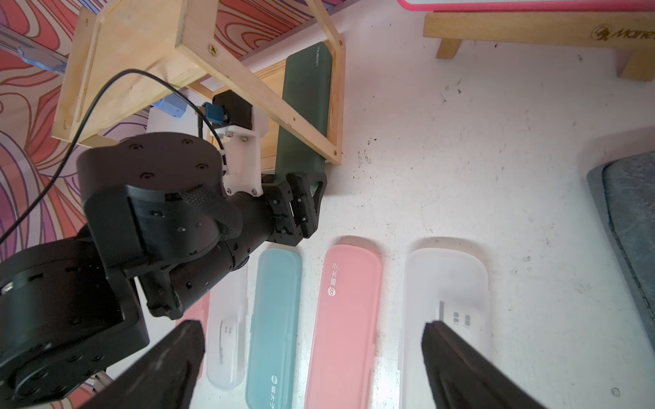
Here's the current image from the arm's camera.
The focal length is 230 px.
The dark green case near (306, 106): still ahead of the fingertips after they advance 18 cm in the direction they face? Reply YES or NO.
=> YES
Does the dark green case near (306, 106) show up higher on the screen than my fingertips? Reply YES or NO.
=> YES
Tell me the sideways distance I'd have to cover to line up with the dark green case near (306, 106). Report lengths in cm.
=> 1.6 cm to the left
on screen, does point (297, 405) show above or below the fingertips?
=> below
